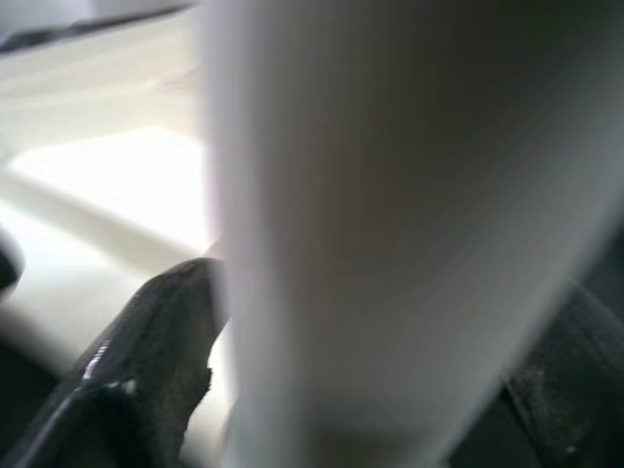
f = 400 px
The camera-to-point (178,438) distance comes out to 77 millimeters.
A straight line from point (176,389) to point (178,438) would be 15 millimeters long.
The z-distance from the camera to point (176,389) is 69 millimeters.
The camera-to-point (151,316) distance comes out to 65 millimeters.
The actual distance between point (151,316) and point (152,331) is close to 3 millimeters.
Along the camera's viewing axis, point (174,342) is 66 millimeters out.
